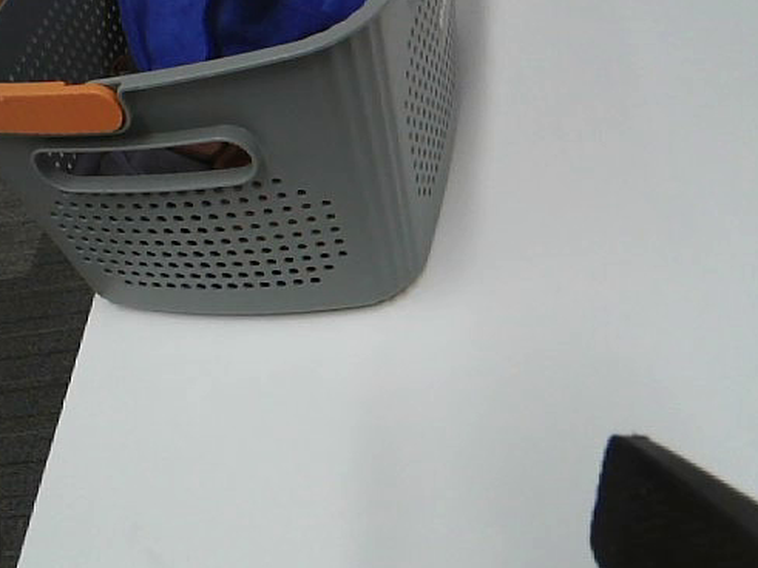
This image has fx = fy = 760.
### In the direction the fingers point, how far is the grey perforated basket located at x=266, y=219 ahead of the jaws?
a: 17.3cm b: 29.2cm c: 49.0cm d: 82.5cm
b

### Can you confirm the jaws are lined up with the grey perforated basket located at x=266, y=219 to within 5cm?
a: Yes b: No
a

